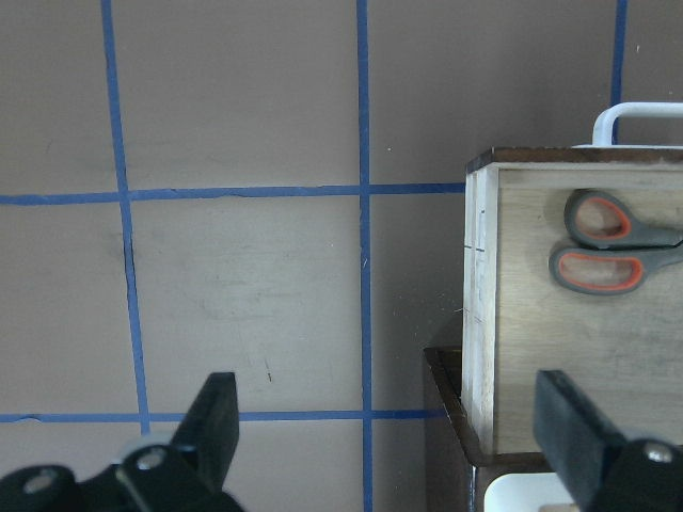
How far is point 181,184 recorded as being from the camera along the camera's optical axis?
485 mm

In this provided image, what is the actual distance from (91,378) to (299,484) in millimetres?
245

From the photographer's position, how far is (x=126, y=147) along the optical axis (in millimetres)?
481

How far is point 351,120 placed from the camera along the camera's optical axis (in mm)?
474

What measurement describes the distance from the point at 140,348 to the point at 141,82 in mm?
263

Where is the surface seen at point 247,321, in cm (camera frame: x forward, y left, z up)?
(50.6, 10.4, -6.8)

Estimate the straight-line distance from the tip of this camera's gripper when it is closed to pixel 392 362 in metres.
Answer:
0.360

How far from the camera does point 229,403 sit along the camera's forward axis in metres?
0.137

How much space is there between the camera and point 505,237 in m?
0.360

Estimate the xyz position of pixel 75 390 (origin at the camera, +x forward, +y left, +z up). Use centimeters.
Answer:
(51.9, 28.6, -14.2)

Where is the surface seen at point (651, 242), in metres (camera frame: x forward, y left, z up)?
(0.369, -0.223, 0.009)

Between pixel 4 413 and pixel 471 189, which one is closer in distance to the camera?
pixel 471 189

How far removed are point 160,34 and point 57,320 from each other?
0.302m

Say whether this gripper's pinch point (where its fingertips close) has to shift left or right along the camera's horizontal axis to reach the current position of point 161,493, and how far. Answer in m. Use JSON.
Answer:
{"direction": "left", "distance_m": 0.043}

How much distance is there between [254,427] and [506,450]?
262 millimetres

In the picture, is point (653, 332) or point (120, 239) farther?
point (120, 239)

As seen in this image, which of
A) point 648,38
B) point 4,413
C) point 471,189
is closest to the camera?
point 471,189

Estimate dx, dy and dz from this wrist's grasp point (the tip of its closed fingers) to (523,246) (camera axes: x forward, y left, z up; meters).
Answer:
(0.204, -0.115, 0.044)

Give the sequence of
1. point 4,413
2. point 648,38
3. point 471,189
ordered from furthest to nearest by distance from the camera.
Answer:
point 4,413, point 648,38, point 471,189

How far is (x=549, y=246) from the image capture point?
1.197 feet

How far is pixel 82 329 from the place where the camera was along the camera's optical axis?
1.668 ft

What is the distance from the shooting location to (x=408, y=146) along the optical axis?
18.81 inches

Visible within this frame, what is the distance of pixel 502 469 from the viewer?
30.0 centimetres

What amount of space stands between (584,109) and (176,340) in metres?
0.460

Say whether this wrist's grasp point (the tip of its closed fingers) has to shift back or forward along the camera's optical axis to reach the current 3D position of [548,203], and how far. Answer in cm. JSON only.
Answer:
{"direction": "forward", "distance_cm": 19.8}

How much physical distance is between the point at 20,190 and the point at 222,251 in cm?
20.6

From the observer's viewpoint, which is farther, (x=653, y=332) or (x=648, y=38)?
(x=648, y=38)
